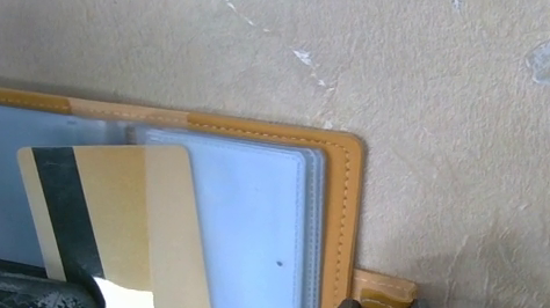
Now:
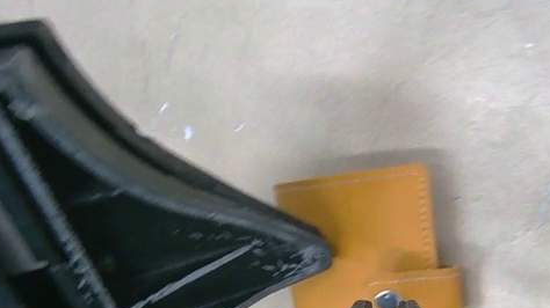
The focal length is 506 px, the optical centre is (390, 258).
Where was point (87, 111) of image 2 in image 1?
moved
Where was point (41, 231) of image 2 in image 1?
moved
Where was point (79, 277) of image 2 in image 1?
out of view
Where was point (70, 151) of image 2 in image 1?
out of view
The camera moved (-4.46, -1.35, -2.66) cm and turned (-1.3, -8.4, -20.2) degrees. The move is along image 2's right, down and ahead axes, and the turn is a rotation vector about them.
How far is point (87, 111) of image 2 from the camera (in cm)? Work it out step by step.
Same point in image 1: it moved, so can't triangulate
Depth ≈ 15.0 cm
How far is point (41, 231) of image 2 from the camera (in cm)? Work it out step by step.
Same point in image 1: it moved, so can't triangulate
Depth ≈ 12.8 cm
